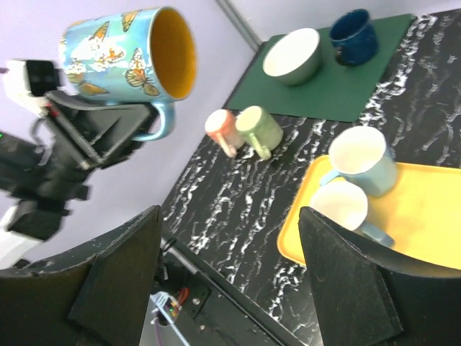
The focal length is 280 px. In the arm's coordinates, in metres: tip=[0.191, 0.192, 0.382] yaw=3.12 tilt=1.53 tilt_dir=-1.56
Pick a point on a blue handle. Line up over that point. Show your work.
Blue handle: pixel (372, 231)
Where the gripper would land: (398, 319)
Gap right in the picture ≈ 0.020 m (measured parallel to the ground, though from here the point appears left of the landing spot)
Gap up in the picture ≈ 0.086 m
Picture right, in the arm's axes = (cos(yaw), sin(yaw)) = (cos(3.12), sin(3.12)) = (-1.000, 0.022)
Picture up, in the arm's axes = (-sin(yaw), cos(yaw)) = (-0.022, -1.000)
Move = gap right * picture right + gap up * picture up = 0.020 * (-1.000, 0.022) + 0.086 * (-0.022, -1.000) = (-0.022, -0.086) m
Goal = tip + move = (0.191, 0.192) + (-0.022, -0.086) = (0.169, 0.106) m
Length of the move = sqrt((-0.022)^2 + (-0.086)^2) = 0.089 m
Lined up before the move (within 0.02 m)? 0.089 >= 0.02, so no
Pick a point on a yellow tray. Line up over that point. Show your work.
Yellow tray: pixel (420, 213)
Where the gripper would land: (398, 319)
Gap right in the picture ≈ 0.078 m
Gap up in the picture ≈ 0.138 m
Picture right, in the arm's axes = (cos(yaw), sin(yaw)) = (cos(3.12), sin(3.12)) = (-1.000, 0.022)
Picture up, in the arm's axes = (-sin(yaw), cos(yaw)) = (-0.022, -1.000)
Move = gap right * picture right + gap up * picture up = 0.078 * (-1.000, 0.022) + 0.138 * (-0.022, -1.000) = (-0.081, -0.136) m
Goal = tip + move = (0.191, 0.192) + (-0.081, -0.136) = (0.110, 0.056) m
Length of the move = sqrt((-0.081)^2 + (-0.136)^2) = 0.158 m
Lined up before the move (within 0.02 m)? 0.158 >= 0.02, so no
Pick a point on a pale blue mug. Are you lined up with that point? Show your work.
Pale blue mug: pixel (361, 155)
Where the gripper would land: (398, 319)
Gap right in the picture ≈ 0.040 m (measured parallel to the ground, though from here the point appears left of the landing spot)
Gap up in the picture ≈ 0.198 m
Picture right, in the arm's axes = (cos(yaw), sin(yaw)) = (cos(3.12), sin(3.12)) = (-1.000, 0.022)
Picture up, in the arm's axes = (-sin(yaw), cos(yaw)) = (-0.022, -1.000)
Move = gap right * picture right + gap up * picture up = 0.040 * (-1.000, 0.022) + 0.198 * (-0.022, -1.000) = (-0.044, -0.197) m
Goal = tip + move = (0.191, 0.192) + (-0.044, -0.197) = (0.147, -0.005) m
Length of the move = sqrt((-0.044)^2 + (-0.197)^2) = 0.202 m
Lined up (within 0.02 m)? 0.202 >= 0.02, so no
